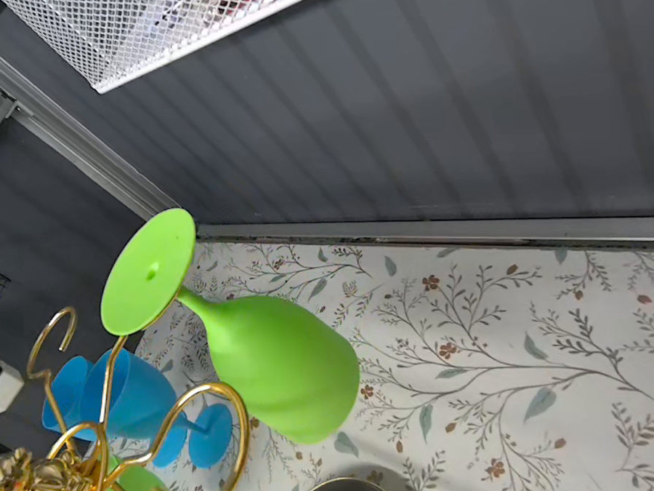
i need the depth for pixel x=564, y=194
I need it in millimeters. 492
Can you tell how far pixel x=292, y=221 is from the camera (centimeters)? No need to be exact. 76
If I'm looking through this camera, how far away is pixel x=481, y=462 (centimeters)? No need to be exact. 42
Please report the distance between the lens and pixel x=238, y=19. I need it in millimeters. 241
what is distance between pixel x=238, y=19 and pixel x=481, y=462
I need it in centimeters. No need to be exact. 37
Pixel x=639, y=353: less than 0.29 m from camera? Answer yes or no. no
